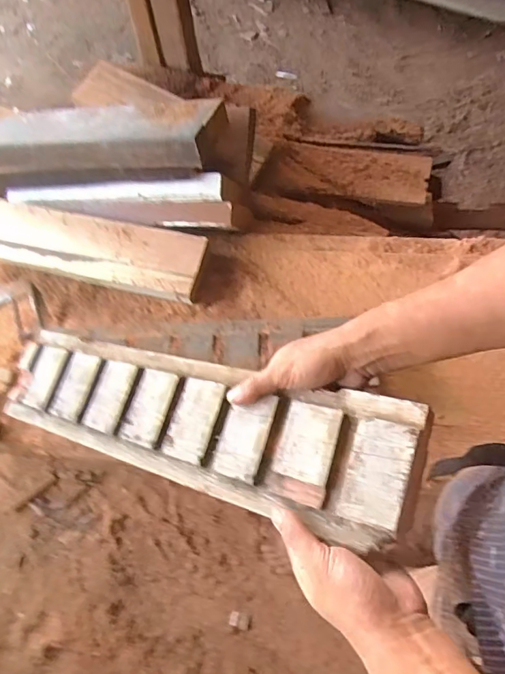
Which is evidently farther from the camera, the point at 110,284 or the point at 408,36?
the point at 408,36

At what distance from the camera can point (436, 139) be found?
6.360 ft

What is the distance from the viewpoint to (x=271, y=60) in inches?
82.83

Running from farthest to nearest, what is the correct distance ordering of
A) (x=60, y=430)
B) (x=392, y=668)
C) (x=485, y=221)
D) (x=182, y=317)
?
1. (x=485, y=221)
2. (x=182, y=317)
3. (x=60, y=430)
4. (x=392, y=668)

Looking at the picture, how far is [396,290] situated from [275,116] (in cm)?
52.3

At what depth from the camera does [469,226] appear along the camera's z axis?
42.74 inches

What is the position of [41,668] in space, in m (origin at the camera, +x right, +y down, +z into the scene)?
(-0.503, 0.791, 1.188)

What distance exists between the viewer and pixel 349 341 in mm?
463

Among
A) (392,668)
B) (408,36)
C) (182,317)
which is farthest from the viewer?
(408,36)

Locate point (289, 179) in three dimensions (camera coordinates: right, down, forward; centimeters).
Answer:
(7.5, -31.7, 99.8)

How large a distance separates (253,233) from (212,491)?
0.530m

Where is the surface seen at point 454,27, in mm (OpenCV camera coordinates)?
(857, -1315, 2109)

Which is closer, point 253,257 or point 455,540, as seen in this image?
point 455,540

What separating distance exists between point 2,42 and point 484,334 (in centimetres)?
256.8

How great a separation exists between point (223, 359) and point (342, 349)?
1.021ft

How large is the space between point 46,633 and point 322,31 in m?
2.387

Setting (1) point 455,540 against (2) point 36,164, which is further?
(2) point 36,164

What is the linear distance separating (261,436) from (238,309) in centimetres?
36.5

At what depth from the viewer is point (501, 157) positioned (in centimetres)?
186.5

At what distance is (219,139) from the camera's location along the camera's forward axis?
87.7 cm

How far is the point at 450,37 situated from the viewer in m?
2.083

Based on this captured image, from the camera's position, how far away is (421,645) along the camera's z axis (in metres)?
0.359

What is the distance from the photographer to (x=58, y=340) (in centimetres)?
71.3
